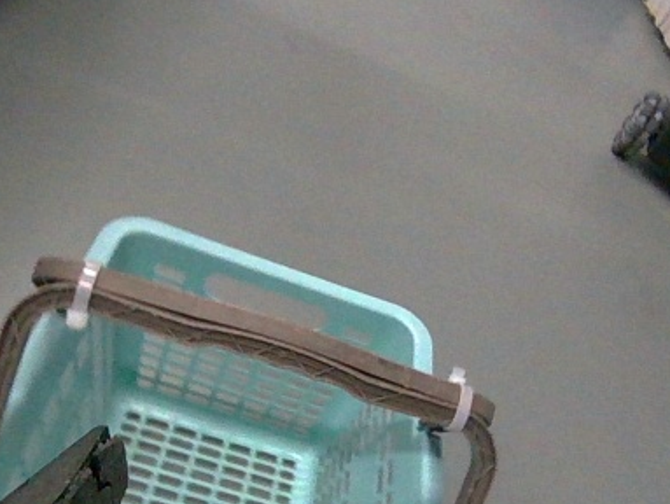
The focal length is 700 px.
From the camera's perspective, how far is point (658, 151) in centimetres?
147.2

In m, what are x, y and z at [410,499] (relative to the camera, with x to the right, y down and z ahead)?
(0.053, 0.173, 0.475)

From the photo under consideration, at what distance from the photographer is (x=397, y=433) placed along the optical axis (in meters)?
0.539

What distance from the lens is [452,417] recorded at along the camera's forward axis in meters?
0.393

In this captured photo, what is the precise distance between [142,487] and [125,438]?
5.1cm

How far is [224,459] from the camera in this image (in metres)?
0.647

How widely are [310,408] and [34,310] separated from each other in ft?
1.140

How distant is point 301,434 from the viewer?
2.223 ft

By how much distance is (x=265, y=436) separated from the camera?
0.676 meters

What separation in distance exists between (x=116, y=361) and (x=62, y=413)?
13.1 cm

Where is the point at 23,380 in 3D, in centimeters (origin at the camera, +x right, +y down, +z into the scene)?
(-18.4, 7.6, 40.5)

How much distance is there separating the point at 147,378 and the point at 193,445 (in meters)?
0.076

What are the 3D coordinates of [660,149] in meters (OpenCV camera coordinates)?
(0.674, -0.210, 1.468)

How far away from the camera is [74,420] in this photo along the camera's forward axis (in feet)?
1.756

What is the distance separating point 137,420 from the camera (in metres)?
0.643

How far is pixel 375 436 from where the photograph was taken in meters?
0.575
